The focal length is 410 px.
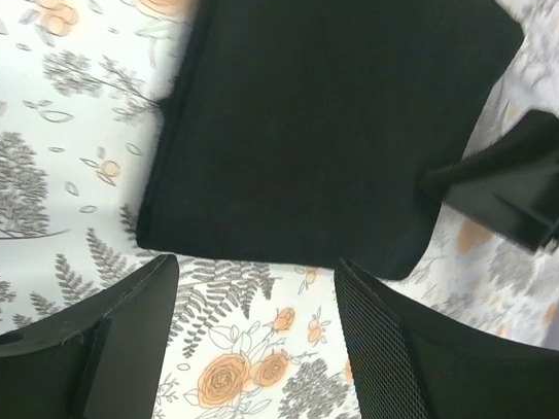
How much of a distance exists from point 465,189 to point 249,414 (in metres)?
0.220

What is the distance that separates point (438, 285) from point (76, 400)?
38.9 centimetres

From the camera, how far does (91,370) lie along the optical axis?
2.98 inches

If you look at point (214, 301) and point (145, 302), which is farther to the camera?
point (214, 301)

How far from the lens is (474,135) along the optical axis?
37.1cm

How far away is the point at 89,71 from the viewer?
6.59 inches

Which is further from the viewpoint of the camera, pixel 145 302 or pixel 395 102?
pixel 395 102

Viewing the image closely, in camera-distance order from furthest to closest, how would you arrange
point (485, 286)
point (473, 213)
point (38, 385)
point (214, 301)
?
1. point (485, 286)
2. point (473, 213)
3. point (214, 301)
4. point (38, 385)

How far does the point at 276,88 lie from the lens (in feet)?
0.690

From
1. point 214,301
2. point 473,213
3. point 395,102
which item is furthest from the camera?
point 473,213

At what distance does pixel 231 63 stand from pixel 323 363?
0.243 metres

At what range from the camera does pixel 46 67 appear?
158mm

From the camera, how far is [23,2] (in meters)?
0.148

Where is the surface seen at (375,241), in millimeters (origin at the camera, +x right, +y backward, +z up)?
(70, -301, -24)

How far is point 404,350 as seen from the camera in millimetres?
83

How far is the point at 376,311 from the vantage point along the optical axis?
0.329ft

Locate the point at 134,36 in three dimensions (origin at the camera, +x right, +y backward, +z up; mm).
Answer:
(-64, -175, 76)

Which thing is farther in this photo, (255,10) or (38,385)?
(255,10)

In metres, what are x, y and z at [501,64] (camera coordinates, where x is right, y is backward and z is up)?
(0.171, -0.321, 0.112)

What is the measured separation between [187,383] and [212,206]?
0.388 feet

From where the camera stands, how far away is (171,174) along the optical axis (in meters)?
0.187

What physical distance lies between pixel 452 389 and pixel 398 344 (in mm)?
21

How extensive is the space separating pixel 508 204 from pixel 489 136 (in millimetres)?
119
